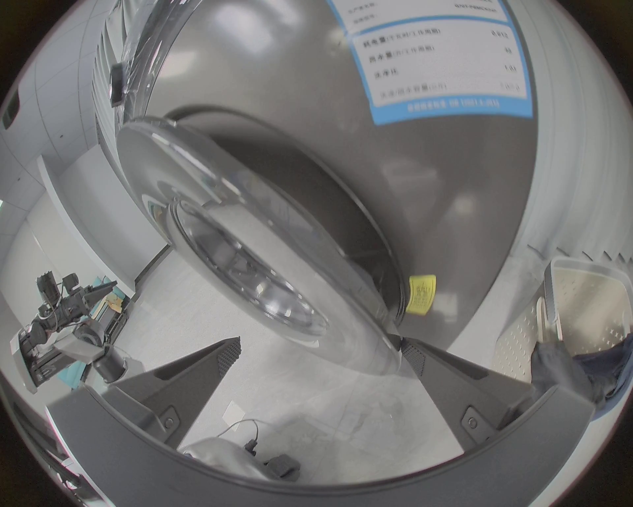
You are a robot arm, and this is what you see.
nearer item, pixel [271, 339] vs pixel [169, 303]: pixel [271, 339]
pixel [445, 334] to pixel [169, 303] straight line (centimeters): 196.9
distance from camera to pixel [331, 178] (centimeters): 9.0
depth of pixel [445, 334] (centimeters): 14.5
measured depth of pixel [427, 211] (centimeters): 7.6
shallower of pixel [373, 167] and pixel [420, 275]: pixel [373, 167]
